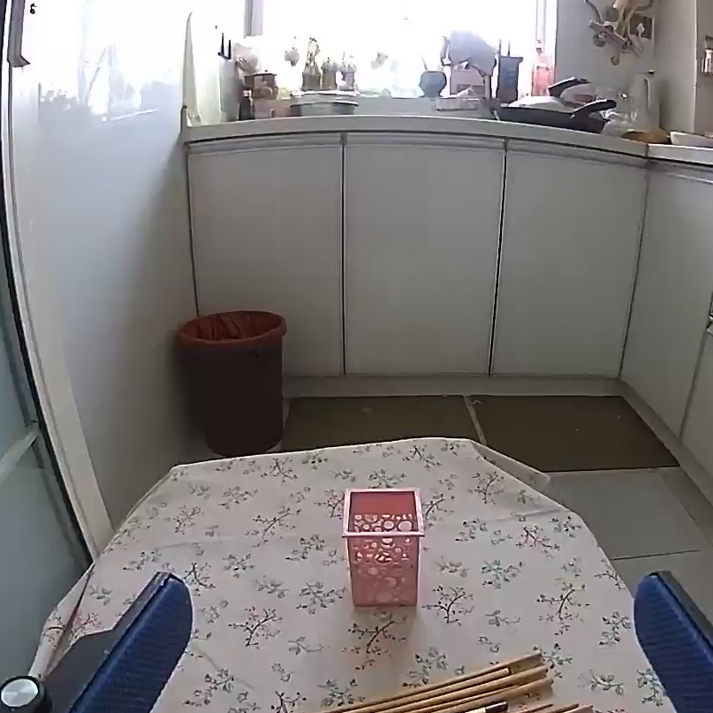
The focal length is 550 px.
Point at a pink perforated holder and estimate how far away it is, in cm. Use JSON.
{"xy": [389, 568], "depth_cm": 52.1}
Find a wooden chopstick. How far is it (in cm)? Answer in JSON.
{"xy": [527, 660], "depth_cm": 48.3}
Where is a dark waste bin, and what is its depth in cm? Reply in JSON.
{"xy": [231, 353], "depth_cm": 112.7}
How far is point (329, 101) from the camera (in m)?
1.50
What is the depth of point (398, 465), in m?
0.76
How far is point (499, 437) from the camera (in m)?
1.39
